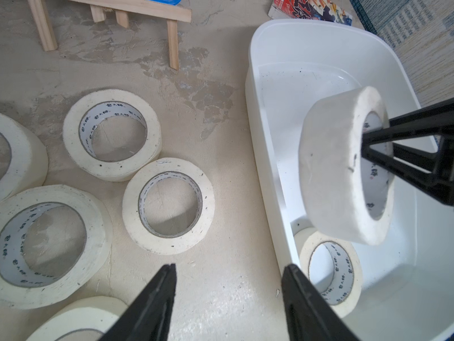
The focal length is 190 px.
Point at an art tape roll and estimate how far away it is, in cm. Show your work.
Pixel: (102, 104)
Edges: (83, 97), (139, 168)
Apparent size = √((139 − 83)² + (168 − 97)²) = 90 px
True size ≈ 11.3 cm
Distance from the camera = focal length × true size / apparent size = 190 × 11.3 / 90 = 23.9 cm
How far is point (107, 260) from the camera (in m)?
0.24
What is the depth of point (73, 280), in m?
0.20
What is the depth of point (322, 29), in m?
0.33
